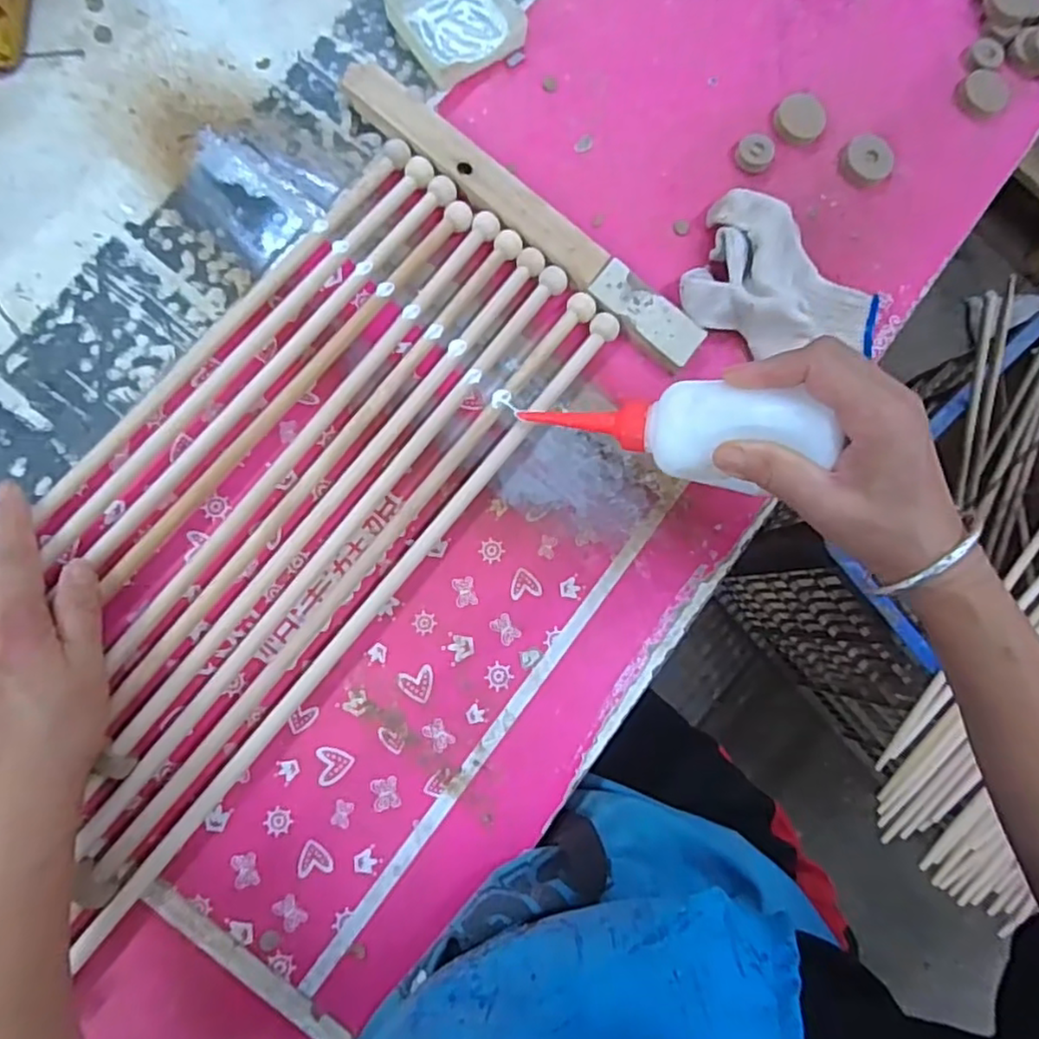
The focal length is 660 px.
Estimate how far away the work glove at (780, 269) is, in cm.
44.8
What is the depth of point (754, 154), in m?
0.468
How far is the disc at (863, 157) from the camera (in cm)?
47.9
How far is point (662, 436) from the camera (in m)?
0.357
